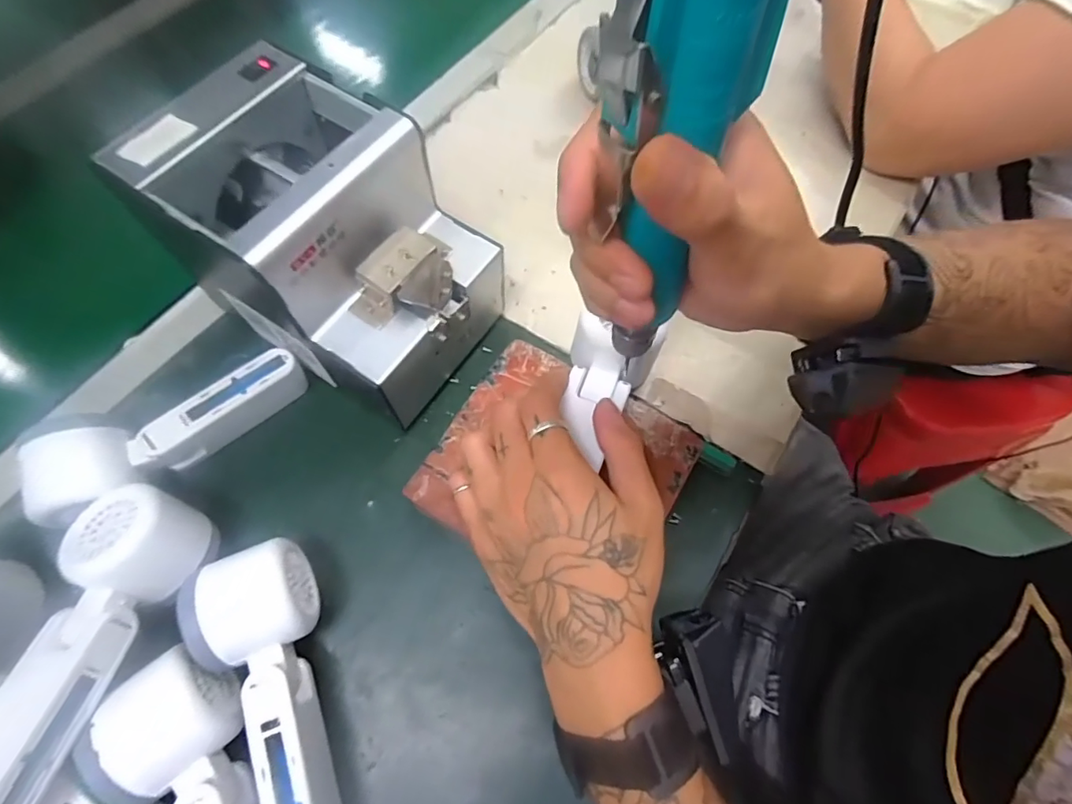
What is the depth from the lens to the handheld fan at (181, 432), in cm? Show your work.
Opposite edges: (21, 492), (294, 356)
Physical size across the view ≈ 19.4 cm
Apparent size = √((294 − 21)² + (492 − 356)²) = 305 px
Focal length ≈ 510 px
Distance = focal length × physical size ÷ apparent size = 510 × 19.4 ÷ 305 = 32.4 cm
